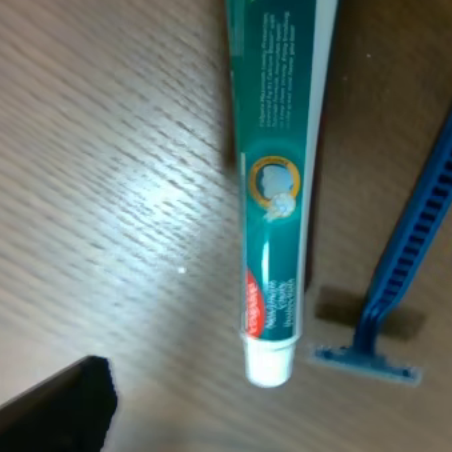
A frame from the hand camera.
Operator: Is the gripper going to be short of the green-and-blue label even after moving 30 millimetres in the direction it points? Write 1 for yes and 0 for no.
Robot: 1
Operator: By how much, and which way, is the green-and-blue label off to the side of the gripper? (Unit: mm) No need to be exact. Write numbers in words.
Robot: left four millimetres
